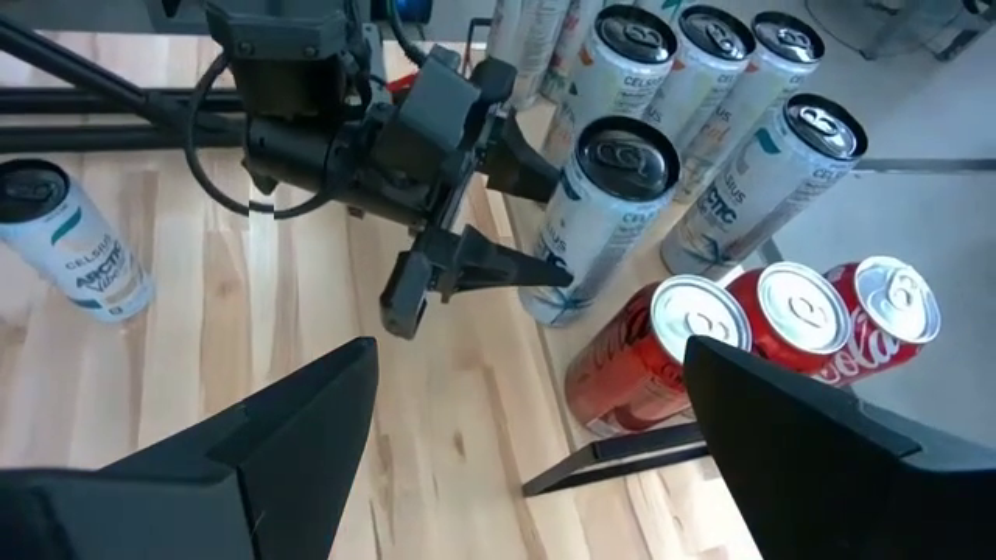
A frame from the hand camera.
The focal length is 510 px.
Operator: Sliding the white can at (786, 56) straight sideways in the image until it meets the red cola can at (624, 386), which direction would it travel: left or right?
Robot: Left
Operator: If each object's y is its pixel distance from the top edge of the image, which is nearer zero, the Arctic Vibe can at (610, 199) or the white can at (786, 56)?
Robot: The white can
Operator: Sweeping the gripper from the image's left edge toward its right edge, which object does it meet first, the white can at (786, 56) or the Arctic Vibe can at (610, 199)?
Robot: The Arctic Vibe can
